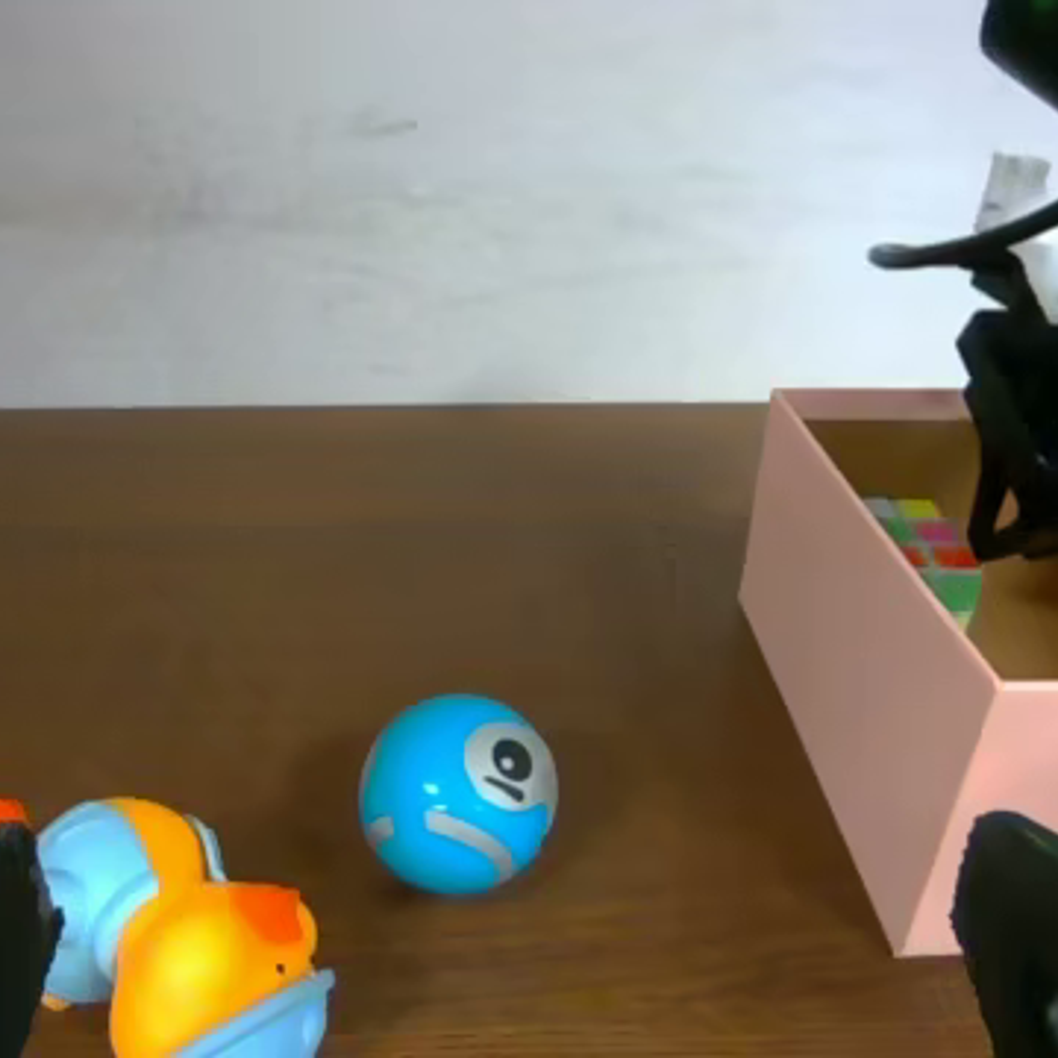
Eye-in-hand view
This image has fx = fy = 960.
If the image were flipped only top to bottom, which side of the multicoloured cube at x=927, y=533 would the blue ball be on, right or left?
Left.

Would the multicoloured cube at x=927, y=533 have to move leftward in the picture to reach its centre?
Yes.

